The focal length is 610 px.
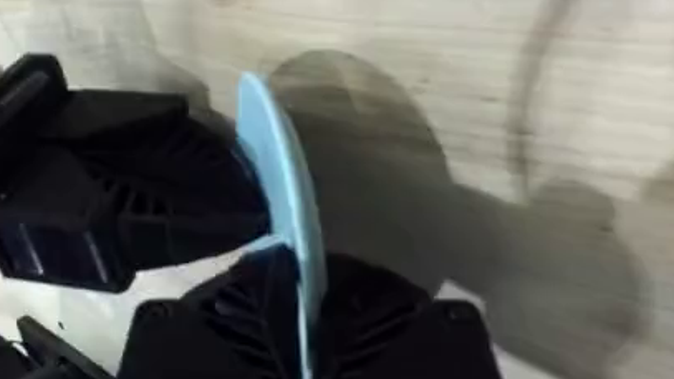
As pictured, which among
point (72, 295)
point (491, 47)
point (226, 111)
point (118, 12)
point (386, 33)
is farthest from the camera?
point (72, 295)

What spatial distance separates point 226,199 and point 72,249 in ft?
0.191

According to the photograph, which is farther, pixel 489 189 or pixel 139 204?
pixel 139 204

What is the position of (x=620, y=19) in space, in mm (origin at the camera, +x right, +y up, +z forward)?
(69, 42, 156)

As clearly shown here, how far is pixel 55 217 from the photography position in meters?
0.203

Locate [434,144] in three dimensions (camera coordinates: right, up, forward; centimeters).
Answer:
(3.2, 1.4, 20.2)

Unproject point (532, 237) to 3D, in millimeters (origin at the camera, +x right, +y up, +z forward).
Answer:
(60, -15, 191)

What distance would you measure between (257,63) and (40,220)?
10.0 centimetres

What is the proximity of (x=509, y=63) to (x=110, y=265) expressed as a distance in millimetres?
149

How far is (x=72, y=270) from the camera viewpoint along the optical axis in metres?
0.217

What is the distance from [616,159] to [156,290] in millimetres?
282

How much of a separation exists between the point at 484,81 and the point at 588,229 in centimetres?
5.2

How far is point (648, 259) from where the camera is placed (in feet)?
0.563

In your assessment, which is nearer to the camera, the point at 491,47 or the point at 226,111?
the point at 491,47

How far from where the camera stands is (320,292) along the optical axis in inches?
6.62

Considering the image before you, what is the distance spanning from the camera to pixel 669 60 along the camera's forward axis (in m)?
0.152

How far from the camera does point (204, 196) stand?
230 millimetres

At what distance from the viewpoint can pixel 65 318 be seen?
49.4 cm

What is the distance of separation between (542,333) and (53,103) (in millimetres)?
212

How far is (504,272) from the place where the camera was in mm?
202

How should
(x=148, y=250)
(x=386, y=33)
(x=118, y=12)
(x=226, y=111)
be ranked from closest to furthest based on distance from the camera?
(x=386, y=33) → (x=148, y=250) → (x=226, y=111) → (x=118, y=12)

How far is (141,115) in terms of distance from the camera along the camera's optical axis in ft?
0.816
